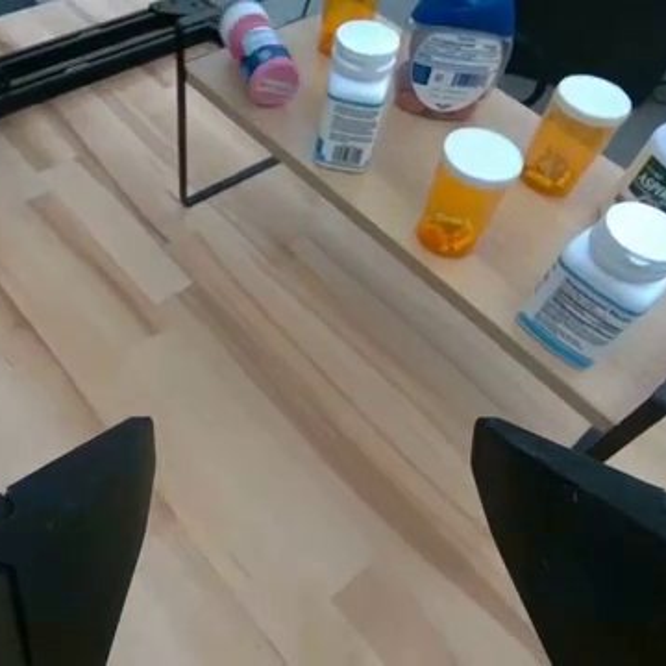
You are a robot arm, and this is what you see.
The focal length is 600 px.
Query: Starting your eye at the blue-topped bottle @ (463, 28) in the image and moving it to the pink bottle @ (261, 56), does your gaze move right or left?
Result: left
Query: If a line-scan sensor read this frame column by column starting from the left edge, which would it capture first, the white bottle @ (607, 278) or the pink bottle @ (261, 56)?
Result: the pink bottle
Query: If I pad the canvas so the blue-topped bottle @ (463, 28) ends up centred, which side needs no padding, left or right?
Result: left
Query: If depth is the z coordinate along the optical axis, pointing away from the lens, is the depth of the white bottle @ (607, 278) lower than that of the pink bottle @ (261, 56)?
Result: yes
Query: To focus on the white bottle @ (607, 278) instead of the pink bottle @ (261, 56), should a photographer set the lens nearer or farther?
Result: nearer
